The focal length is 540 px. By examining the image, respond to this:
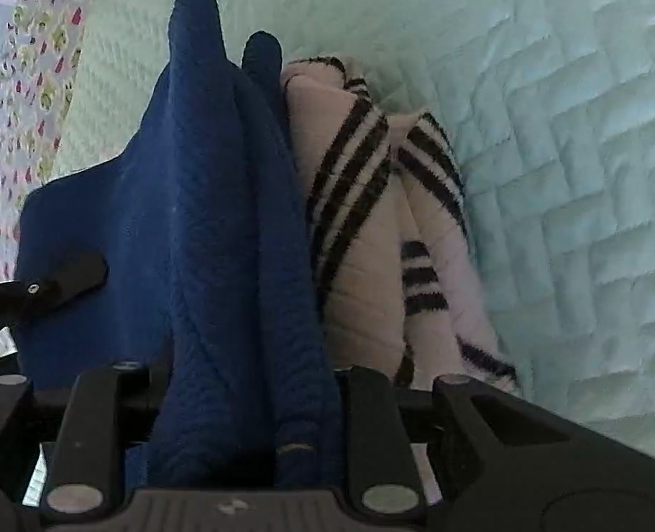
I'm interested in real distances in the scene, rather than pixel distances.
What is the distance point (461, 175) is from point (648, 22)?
84 mm

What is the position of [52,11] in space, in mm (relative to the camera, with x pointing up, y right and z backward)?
(353, -372, -611)

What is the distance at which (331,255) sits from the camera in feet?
0.490

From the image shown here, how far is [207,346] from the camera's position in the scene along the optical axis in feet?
0.306

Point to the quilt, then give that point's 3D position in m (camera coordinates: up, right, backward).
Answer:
(630,107), at (0.043, 0.090, -0.133)

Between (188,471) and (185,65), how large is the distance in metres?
0.104

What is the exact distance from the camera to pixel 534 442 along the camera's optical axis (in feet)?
0.263

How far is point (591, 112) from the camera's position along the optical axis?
14.3 centimetres

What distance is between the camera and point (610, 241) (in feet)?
0.466

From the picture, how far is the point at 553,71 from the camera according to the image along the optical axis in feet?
0.500

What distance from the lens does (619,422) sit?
14.4 centimetres

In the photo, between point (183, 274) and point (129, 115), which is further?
point (129, 115)

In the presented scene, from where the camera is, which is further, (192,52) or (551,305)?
(551,305)

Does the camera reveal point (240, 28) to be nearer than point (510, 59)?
No

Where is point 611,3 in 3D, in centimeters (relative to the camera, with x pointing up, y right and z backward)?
(7.7, 9.3, -13.6)

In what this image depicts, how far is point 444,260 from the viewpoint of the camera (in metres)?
0.171

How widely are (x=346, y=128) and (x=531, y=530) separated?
13.6cm

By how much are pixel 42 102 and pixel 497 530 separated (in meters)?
0.679
